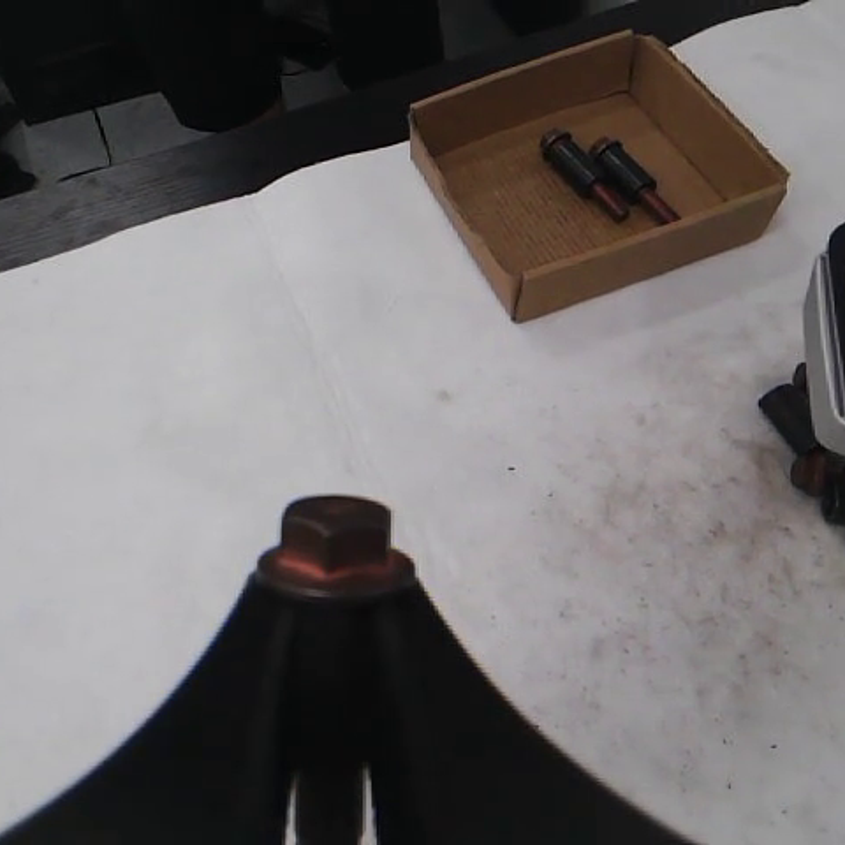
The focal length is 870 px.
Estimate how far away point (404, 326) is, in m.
0.483
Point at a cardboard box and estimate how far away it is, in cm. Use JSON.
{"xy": [650, 242], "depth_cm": 45.1}
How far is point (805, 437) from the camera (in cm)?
40.4
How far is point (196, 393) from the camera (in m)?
0.474
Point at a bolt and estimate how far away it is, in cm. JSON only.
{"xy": [333, 534], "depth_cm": 10.8}
